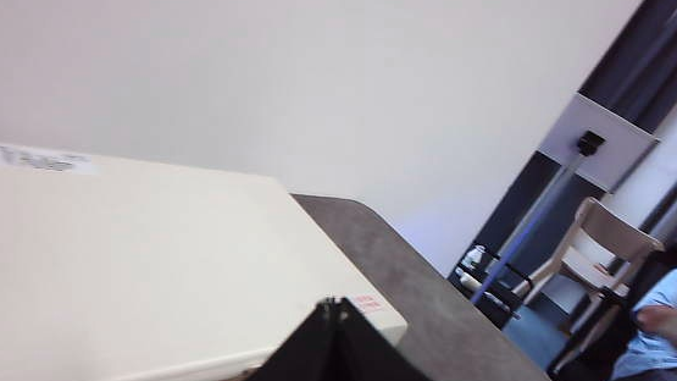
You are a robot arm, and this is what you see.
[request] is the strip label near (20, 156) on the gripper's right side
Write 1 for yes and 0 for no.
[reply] 0
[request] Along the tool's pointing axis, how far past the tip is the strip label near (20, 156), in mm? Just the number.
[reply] 232
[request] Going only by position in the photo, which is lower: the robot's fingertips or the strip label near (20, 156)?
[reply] the robot's fingertips
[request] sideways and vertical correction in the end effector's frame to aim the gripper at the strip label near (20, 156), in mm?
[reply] left 198 and down 23
